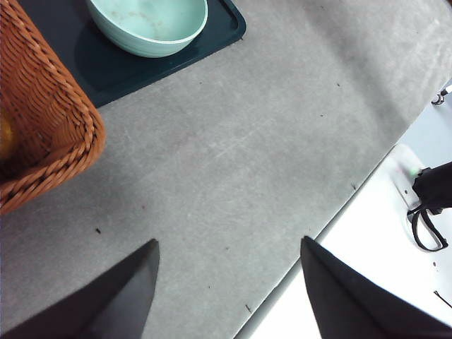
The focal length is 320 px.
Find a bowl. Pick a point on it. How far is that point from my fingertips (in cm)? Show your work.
Where the fingertips would meet: at (233, 246), depth ≈ 12.3 cm
Bowl: at (150, 28), depth ≈ 36.5 cm
Ahead = object depth - fingertip depth = 36.5 - 12.3 = 24.2 cm
Right of the fingertips ≈ -9.3 cm
Down from the fingertips ≈ -19.0 cm
Total distance = sqrt(ahead^2 + right^2 + down^2) = sqrt(24.2^2 + (-9.3)^2 + (-19.0)^2) = 32.1 cm
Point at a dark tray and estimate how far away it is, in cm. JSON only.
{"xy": [109, 73], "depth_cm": 32.4}
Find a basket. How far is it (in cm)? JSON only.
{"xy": [60, 131], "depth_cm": 25.6}
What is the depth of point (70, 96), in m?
0.242
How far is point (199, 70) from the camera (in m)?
0.381
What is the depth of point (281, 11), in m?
0.483
